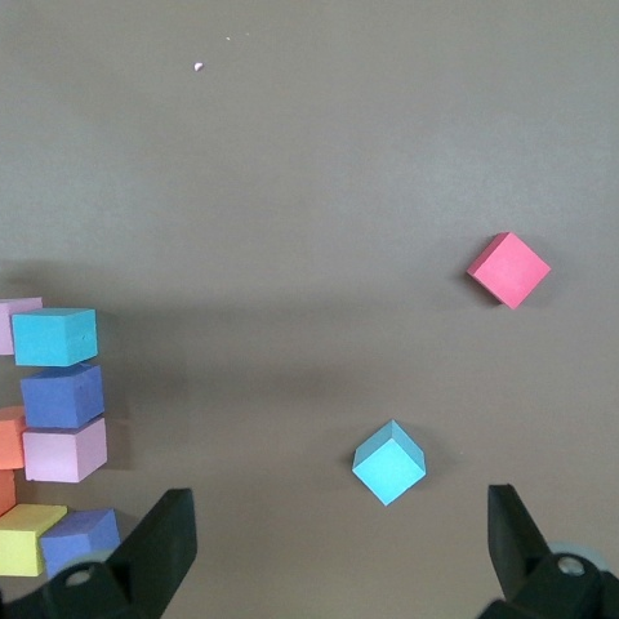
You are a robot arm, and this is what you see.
> Give your best guess for how wide the blue cube near [388, 463] is.
7.3cm
